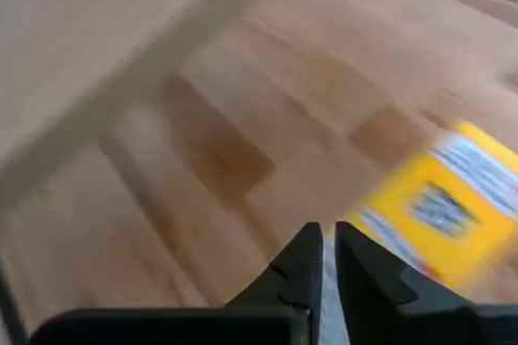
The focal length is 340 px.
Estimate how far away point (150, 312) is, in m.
0.04
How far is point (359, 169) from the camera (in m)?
0.21
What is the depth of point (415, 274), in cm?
7.0
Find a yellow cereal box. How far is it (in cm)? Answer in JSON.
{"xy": [461, 202], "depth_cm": 19.0}
